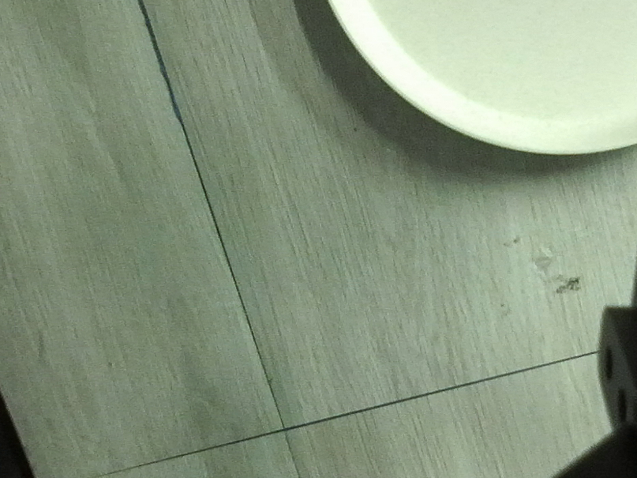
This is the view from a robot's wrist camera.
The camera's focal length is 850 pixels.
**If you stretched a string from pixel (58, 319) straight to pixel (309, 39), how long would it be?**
~21.3cm.

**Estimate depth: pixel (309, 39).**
~45.5cm.

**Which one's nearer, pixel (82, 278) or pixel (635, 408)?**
Pixel (635, 408).

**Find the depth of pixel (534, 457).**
~45.2cm.

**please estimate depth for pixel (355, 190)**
~45.8cm.

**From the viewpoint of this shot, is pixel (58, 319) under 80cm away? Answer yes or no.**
Yes.

